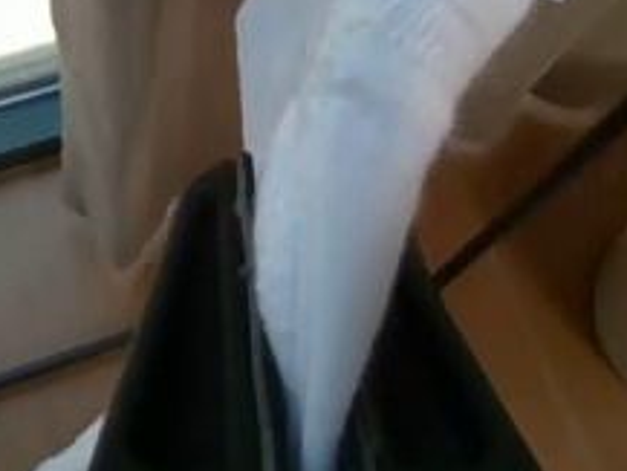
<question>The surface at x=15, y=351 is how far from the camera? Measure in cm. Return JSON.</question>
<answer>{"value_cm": 128.4}</answer>
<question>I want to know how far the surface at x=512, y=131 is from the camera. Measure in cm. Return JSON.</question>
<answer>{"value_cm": 156.4}</answer>
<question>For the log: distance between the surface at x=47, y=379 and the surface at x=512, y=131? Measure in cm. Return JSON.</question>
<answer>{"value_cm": 82.8}</answer>
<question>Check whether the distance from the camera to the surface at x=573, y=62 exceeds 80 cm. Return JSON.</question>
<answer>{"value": true}</answer>
